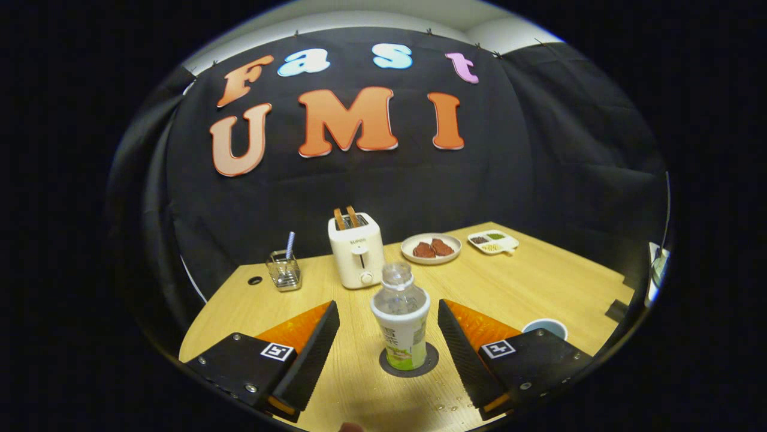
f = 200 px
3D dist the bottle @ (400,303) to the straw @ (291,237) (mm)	475
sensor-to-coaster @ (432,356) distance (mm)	241
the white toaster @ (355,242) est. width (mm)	117
